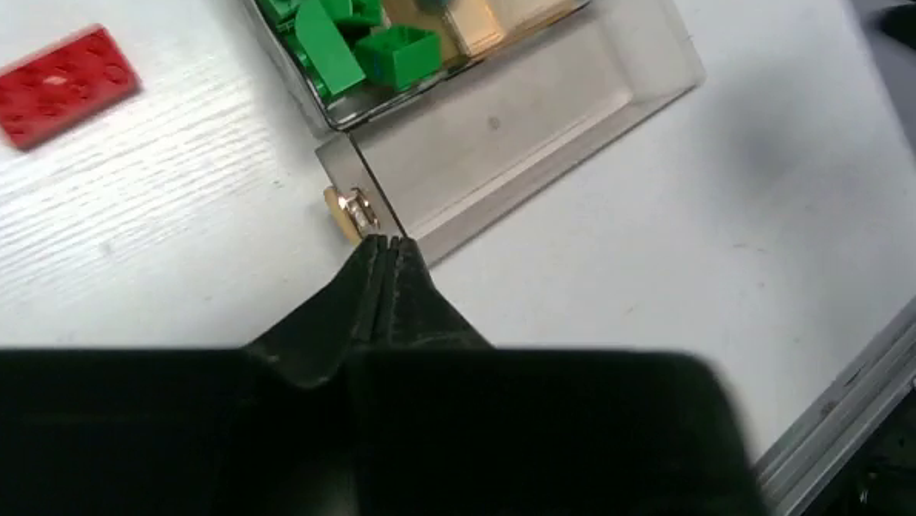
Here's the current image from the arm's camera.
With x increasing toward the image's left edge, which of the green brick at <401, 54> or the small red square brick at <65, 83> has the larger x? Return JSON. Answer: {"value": "the small red square brick"}
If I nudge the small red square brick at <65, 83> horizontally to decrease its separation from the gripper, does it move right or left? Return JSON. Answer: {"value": "right"}
